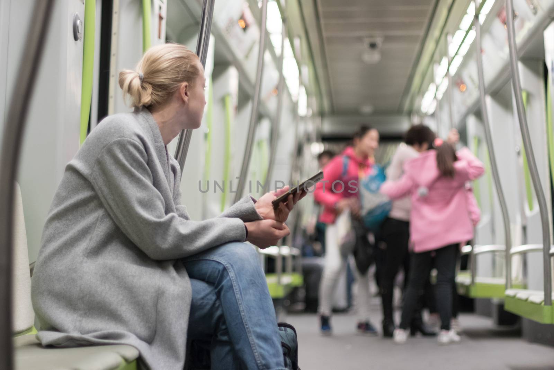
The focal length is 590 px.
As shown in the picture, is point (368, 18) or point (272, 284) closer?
point (272, 284)

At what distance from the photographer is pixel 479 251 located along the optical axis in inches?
185

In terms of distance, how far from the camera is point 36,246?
78.0 inches

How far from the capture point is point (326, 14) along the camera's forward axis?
5.88m

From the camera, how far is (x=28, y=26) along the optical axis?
0.87 meters

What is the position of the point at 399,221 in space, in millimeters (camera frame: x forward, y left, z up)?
(4363, -897, -265)

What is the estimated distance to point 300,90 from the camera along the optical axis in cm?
609

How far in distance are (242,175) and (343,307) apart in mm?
4299

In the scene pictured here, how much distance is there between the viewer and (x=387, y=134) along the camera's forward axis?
1003 cm

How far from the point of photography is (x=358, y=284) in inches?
183

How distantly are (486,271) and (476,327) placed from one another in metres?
1.21

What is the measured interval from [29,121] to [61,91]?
150 mm

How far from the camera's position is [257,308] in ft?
5.12

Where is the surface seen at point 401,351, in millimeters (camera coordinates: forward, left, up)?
(3633, -762, -1020)

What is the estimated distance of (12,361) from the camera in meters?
0.83

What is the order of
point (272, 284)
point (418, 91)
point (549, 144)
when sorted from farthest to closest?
point (418, 91) → point (272, 284) → point (549, 144)

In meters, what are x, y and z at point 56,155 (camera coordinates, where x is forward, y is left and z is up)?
(2.04, 0.76, 0.10)

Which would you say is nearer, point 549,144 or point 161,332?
point 161,332

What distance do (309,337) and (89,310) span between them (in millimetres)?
3106

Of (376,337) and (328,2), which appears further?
(328,2)

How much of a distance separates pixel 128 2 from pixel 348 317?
4239 millimetres

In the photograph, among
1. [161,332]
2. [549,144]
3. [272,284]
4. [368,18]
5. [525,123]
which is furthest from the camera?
[368,18]

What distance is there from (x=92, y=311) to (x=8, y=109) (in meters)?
0.77
